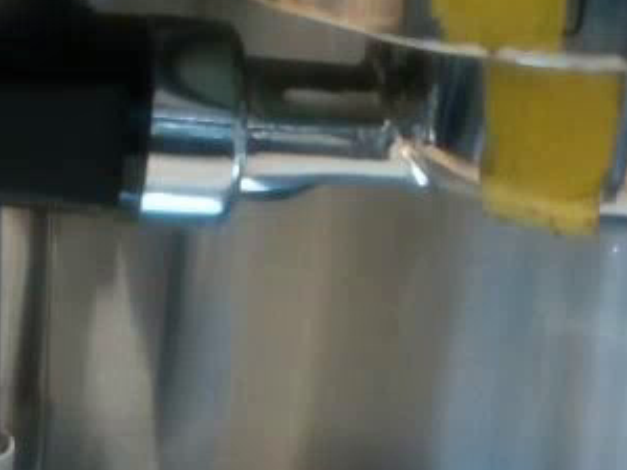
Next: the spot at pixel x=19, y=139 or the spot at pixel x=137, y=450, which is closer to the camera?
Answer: the spot at pixel x=19, y=139
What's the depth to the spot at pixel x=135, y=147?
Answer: 18.9 centimetres
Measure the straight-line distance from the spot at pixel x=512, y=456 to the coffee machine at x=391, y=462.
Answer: 2.4 centimetres
